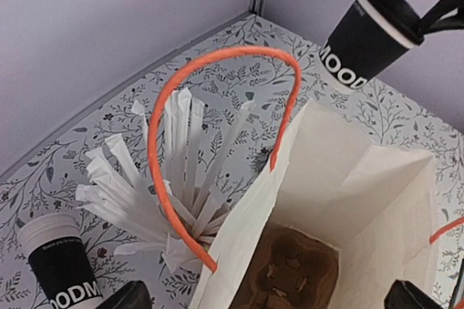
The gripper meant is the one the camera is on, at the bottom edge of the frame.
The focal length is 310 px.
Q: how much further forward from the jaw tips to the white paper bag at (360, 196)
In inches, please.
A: 6.4
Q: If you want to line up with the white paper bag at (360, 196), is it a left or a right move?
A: right
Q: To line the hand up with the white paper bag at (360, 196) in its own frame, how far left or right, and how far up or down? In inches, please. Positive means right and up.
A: 3.3, -2.8
